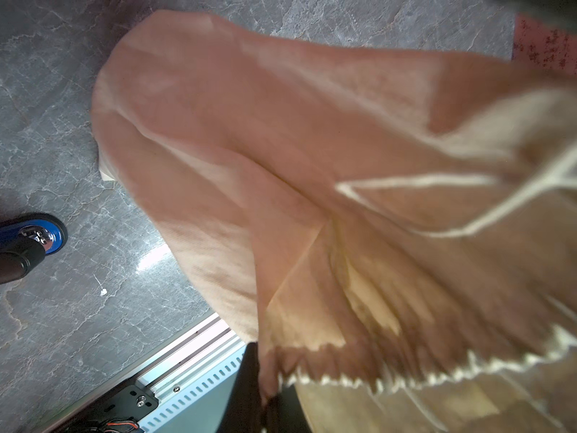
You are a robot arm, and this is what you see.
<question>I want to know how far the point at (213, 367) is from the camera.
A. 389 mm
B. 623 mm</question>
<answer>A</answer>
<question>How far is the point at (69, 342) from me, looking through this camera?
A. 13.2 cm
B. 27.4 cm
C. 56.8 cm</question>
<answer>B</answer>
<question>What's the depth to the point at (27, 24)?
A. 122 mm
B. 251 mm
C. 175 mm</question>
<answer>C</answer>
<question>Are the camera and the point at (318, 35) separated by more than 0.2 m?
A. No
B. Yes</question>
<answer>B</answer>
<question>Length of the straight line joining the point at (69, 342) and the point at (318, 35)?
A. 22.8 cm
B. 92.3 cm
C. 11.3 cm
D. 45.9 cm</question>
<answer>D</answer>
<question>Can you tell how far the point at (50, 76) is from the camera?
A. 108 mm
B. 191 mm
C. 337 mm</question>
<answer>B</answer>
